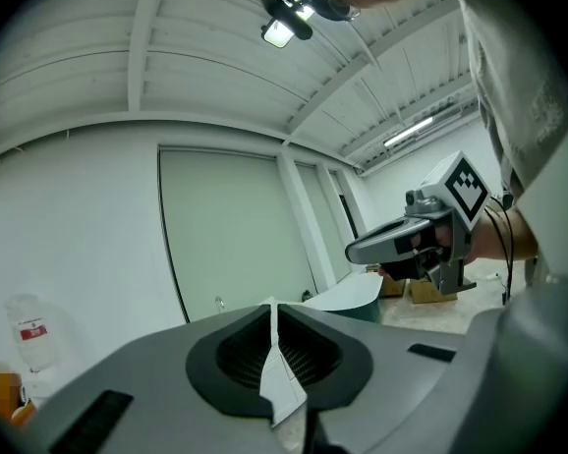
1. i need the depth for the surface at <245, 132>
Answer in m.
Approx. 1.681 m.
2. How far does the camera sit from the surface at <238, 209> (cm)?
Approx. 150.4 cm.
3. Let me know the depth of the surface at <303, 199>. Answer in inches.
Approx. 78.6 in.
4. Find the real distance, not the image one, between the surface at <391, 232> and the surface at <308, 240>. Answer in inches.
Approx. 70.5 in.
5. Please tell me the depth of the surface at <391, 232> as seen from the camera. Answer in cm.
Approx. 15.6 cm.
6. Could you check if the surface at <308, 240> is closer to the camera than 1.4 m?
No.
